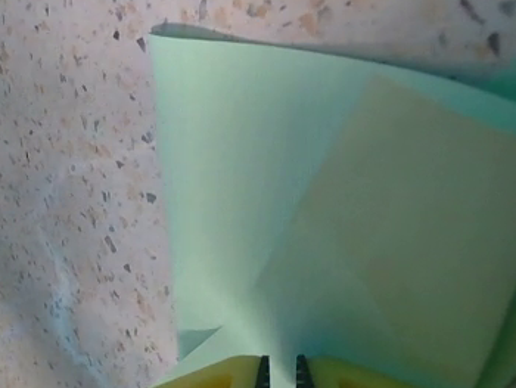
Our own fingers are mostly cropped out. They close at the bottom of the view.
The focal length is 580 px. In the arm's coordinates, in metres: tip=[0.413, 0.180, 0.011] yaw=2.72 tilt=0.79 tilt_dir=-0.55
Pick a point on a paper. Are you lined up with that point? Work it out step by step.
Paper: at (397, 222)
Spot straight below the gripper: (306, 369)
Gap right in the image ≈ 0.017 m
Gap up in the image ≈ 0.034 m
Image right, in the arm's axes = (cos(yaw), sin(yaw)) = (cos(2.72), sin(2.72)) = (-0.912, 0.409)
Image up, in the arm's axes = (-sin(yaw), cos(yaw)) = (-0.409, -0.912)
Move = gap right × image right + gap up × image up = 0.017 × (-0.912, 0.409) + 0.034 × (-0.409, -0.912) = (-0.029, -0.024) m
New position = tip + move = (0.413, 0.180) + (-0.029, -0.024) = (0.384, 0.156) m
Length of the move = √((-0.029)² + (-0.024)²) = 0.038 m
Lined up (within 0.02 m)? 0.038 ≥ 0.02, so no
